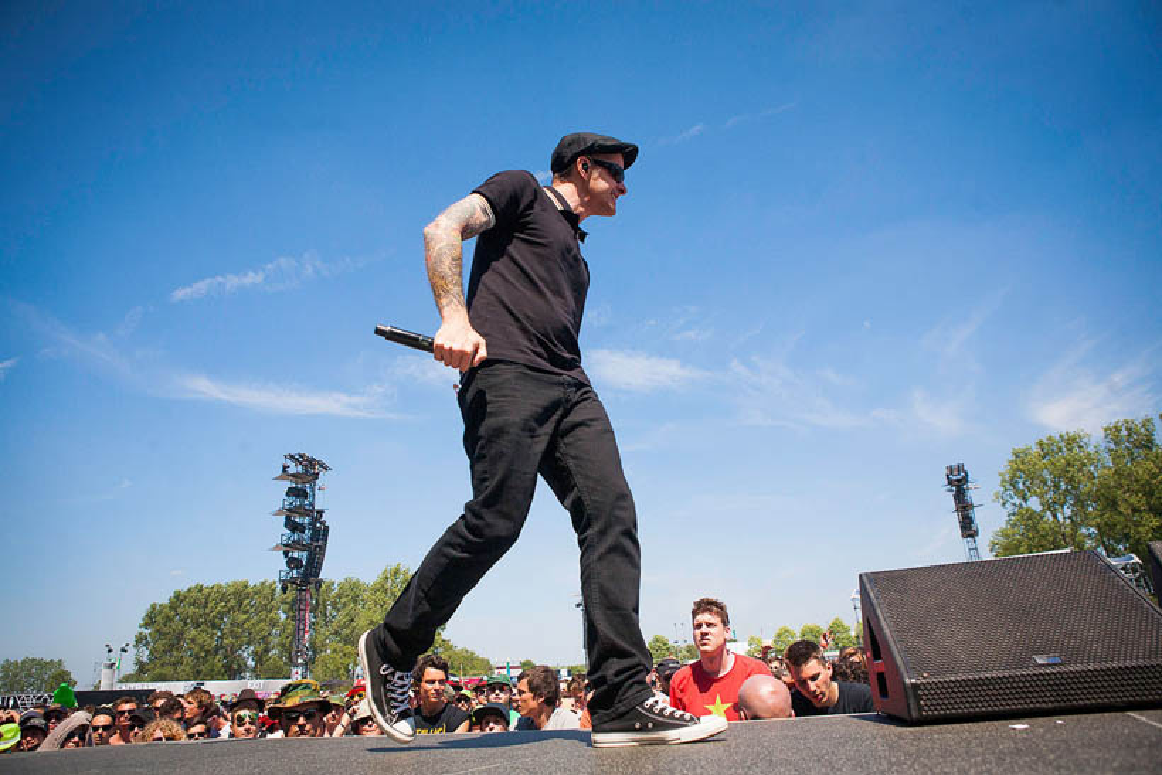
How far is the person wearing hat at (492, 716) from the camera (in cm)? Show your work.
Opposite edges: (472, 719), (509, 719)
Physical size ≈ 31.4 cm
Size in pixels = 509 - 472 = 37 px
Focal length ≈ 650 px
Distance = focal length · physical size / size in pixels = 650 · 31.4 / 37 = 551.6 cm
